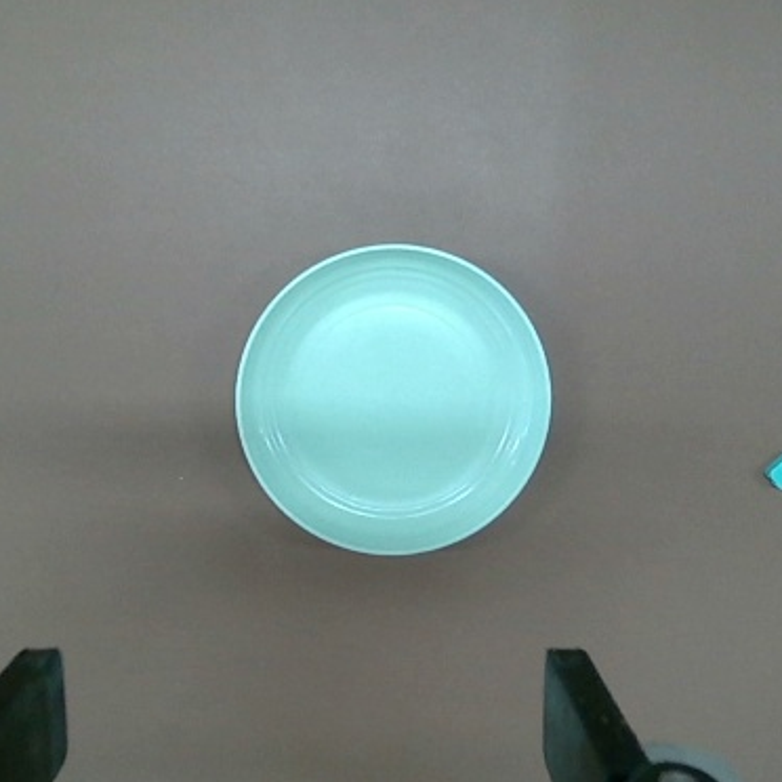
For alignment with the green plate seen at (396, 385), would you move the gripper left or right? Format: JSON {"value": "right"}
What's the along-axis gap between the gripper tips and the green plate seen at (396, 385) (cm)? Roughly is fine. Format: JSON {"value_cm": 37}
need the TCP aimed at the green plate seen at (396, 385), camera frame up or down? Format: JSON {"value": "up"}
